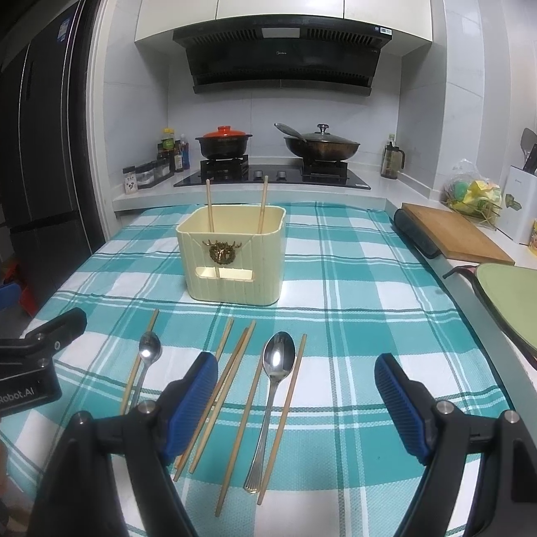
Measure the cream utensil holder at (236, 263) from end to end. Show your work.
Actual size ~ 16.0 cm
Opposite edges: (180, 253), (284, 256)
Size in pixels = sqrt((284 - 180)**2 + (256 - 253)**2) = 104 px
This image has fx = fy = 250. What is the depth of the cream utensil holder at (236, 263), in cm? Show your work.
Distance = focal length * actual size / size in pixels = 250 * 16.0 / 104 = 38.5 cm
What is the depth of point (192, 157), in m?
1.205
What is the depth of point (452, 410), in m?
0.070
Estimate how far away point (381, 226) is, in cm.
72.3
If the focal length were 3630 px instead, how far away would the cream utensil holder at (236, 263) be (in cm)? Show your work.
Distance = focal length * actual size / size in pixels = 3630 * 16.0 / 104 = 558.5 cm
